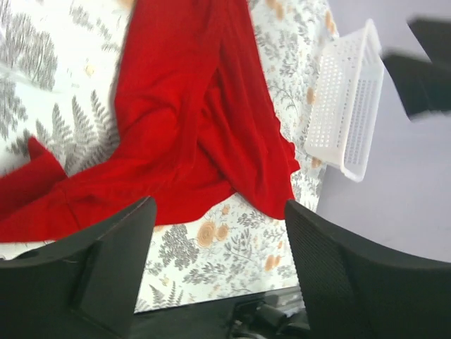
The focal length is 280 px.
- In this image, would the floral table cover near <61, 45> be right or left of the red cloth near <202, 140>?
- left
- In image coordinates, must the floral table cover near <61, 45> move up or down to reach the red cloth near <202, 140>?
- down
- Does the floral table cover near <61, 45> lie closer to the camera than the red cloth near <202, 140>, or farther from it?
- closer
